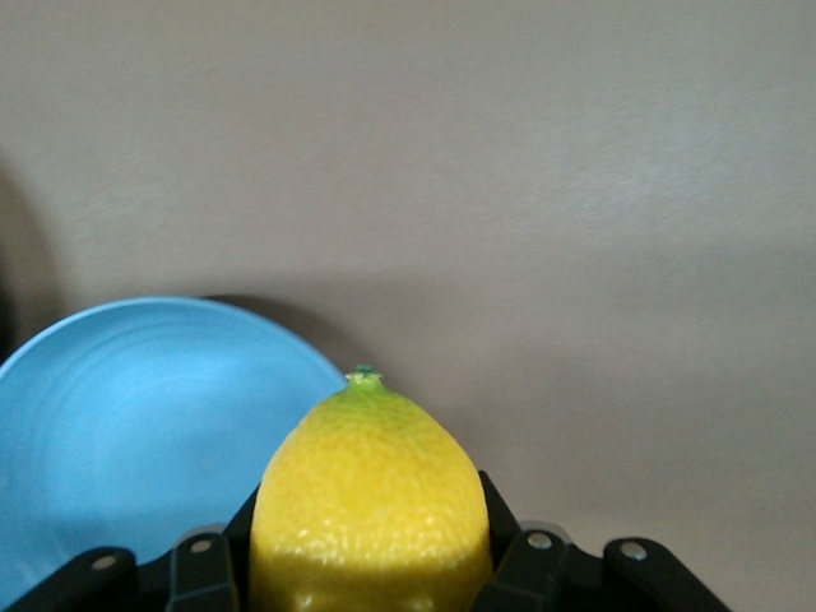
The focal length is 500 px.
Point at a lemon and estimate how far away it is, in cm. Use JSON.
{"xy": [370, 519], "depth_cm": 10.5}
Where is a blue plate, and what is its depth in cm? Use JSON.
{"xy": [148, 408], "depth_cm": 23.1}
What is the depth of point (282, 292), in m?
0.23
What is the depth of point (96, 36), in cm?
21.9
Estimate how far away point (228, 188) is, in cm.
22.7
